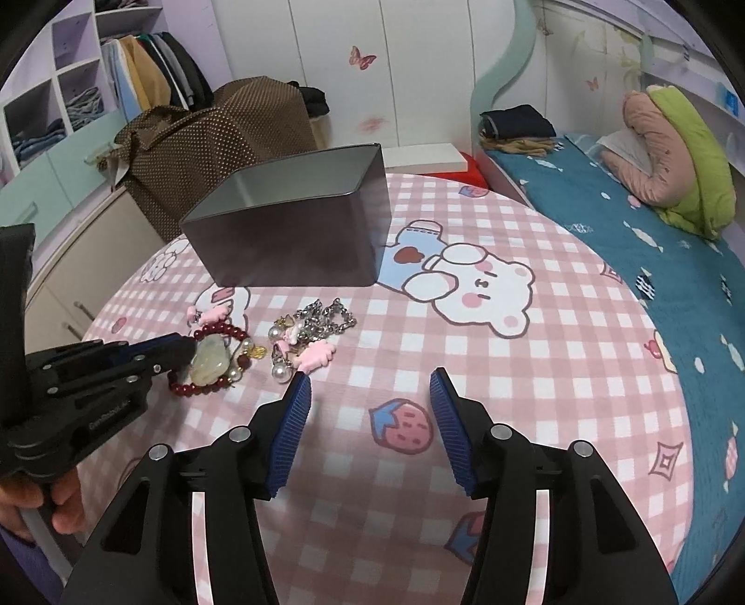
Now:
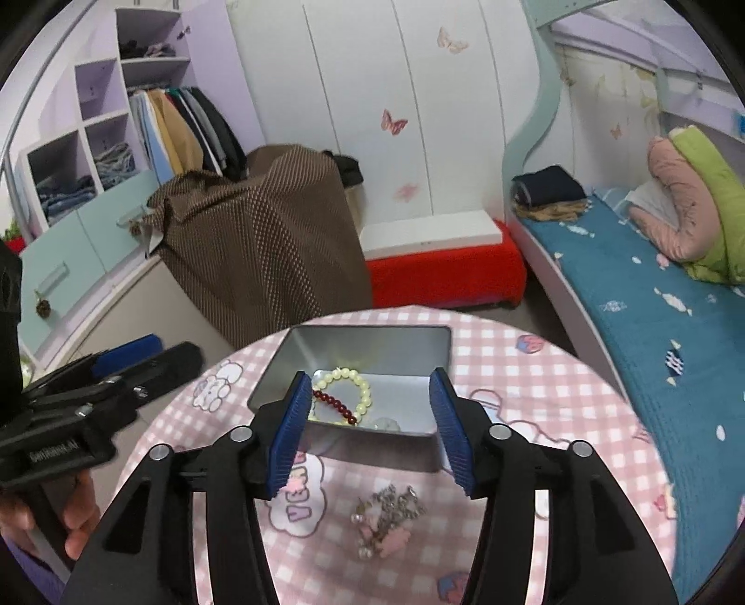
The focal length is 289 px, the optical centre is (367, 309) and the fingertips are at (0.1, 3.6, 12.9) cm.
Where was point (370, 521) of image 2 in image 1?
[291, 335]
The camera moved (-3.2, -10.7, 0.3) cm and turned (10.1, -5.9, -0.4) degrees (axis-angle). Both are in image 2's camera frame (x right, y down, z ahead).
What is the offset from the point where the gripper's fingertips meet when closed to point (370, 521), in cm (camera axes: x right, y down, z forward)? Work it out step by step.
Match in image 1: (291, 335)
Lens distortion: too large to triangulate
Depth ≈ 17.2 cm
Right of the camera ≈ 0.3 cm
Down from the camera ≈ 15.6 cm
Offset = (right, down, depth) − fingertips = (0.3, 15.6, 17.2) − (0.1, 3.6, 12.9) = (0.2, 12.0, 4.3) cm
Between the fingers? no
